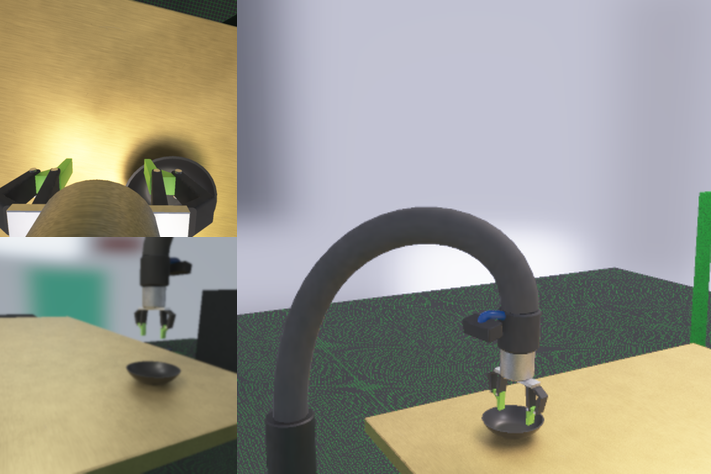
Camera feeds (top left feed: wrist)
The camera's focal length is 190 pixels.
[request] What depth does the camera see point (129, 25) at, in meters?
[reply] 0.214
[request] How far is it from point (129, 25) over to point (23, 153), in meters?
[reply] 0.202
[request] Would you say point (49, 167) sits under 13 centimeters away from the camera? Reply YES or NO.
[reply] NO
